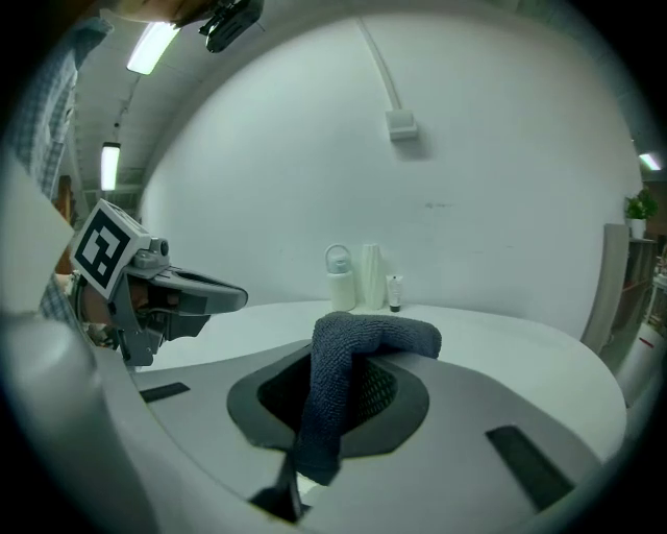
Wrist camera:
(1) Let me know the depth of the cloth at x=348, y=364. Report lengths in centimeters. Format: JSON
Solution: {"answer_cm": 7}
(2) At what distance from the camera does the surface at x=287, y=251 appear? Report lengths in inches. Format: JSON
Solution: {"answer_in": 25}
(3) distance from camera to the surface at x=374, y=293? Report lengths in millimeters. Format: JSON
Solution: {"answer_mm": 477}
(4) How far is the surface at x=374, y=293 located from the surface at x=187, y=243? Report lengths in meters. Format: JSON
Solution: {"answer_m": 1.38}
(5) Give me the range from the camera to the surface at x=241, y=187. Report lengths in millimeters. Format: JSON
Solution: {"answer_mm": 651}
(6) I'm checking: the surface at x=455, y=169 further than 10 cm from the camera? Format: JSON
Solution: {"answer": true}
